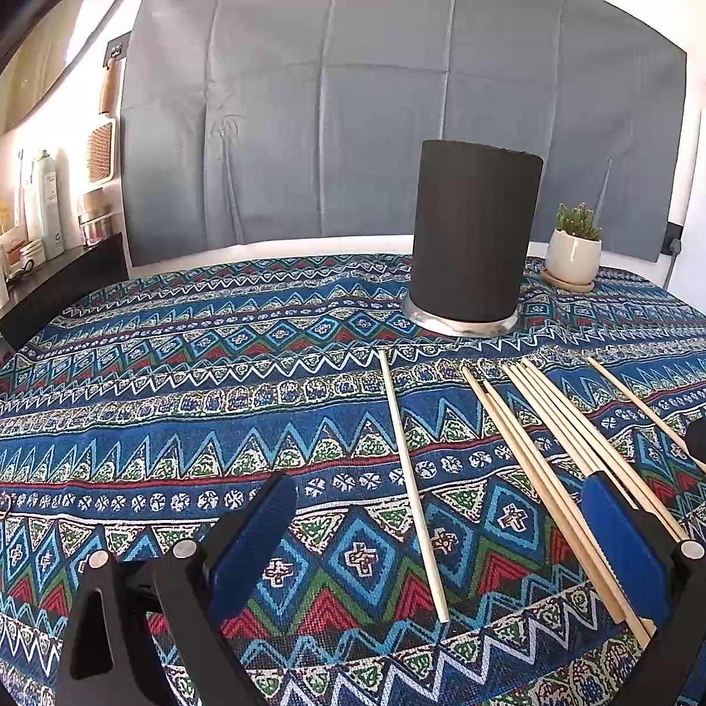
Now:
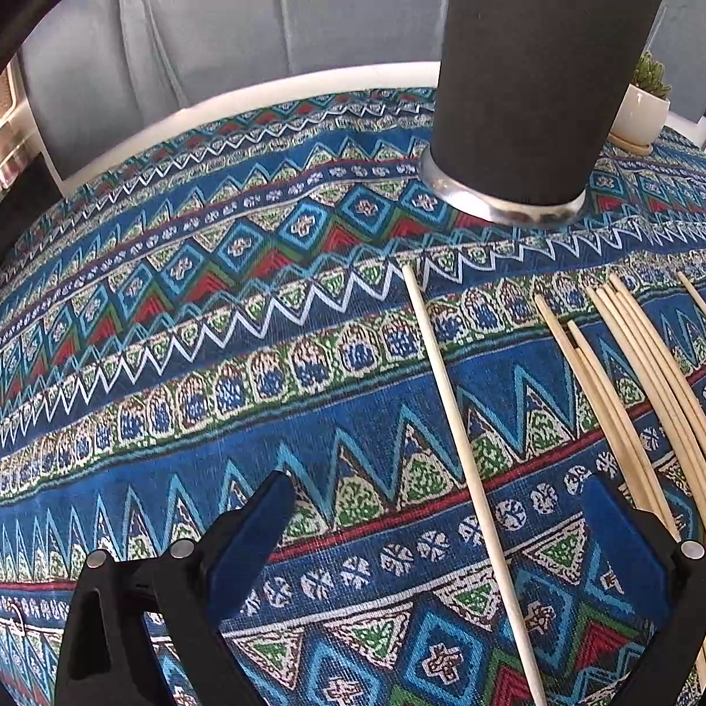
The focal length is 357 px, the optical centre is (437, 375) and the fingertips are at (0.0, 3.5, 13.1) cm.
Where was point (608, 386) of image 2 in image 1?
[509, 413]
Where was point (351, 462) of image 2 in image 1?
[329, 432]
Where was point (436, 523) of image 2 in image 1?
[374, 469]
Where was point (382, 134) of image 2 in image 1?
[381, 284]
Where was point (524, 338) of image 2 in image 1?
[450, 386]
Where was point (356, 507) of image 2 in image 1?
[326, 453]
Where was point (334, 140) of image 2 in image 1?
[348, 284]
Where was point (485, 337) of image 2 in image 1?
[423, 384]
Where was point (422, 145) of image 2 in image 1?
[406, 292]
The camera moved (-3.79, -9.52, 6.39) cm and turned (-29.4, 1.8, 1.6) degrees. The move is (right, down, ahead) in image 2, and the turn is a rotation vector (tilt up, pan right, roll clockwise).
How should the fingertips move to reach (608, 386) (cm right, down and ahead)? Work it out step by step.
In image 1: (509, 413)
Lens distortion: noticeable, but triangulation still works here
With the camera's turn undone = (509, 413) rotated by (29.4, -1.8, -1.6) degrees = (501, 219)
Parallax in y = 219 - 386 = -167 px
Pixels from centre = 219 - 375 = -156 px
Depth = (focal length * move down - pixels from centre * move ahead) / parallax = (357 * (-9.52) - (-156) * 6.39) / (-167) = (-3398.64 - (-996.84)) / (-167) = -2401.8 / (-167) = 14.4 cm
Right of the camera ~ 7.6 cm
Down from the camera ~ 0.5 cm
Offset = (right, down, depth) - fingertips = (7.6, 0.5, 14.4) - (0.0, 3.5, 13.1) = (7.6, -3.0, 1.3) cm
Would closing now pinch that exact spot? no
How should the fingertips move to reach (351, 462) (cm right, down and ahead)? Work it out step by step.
In image 1: (329, 432)
Lens distortion: small
With the camera's turn undone = (329, 432) rotated by (29.4, -1.8, -1.6) degrees = (310, 246)
Parallax in y = 246 - 462 = -216 px
Pixels from centre = 246 - 375 = -129 px
Depth = (focal length * move down - pixels from centre * move ahead) / parallax = (357 * (-9.52) - (-129) * 6.39) / (-216) = (-3398.64 - (-824.31)) / (-216) = -2574.33 / (-216) = 11.9 cm
Right of the camera ~ -3.0 cm
Down from the camera ~ 3.1 cm
Offset = (right, down, depth) - fingertips = (-3.0, 3.1, 11.9) - (0.0, 3.5, 13.1) = (-3.0, -0.4, -1.2) cm
Would closing now pinch that exact spot? maybe
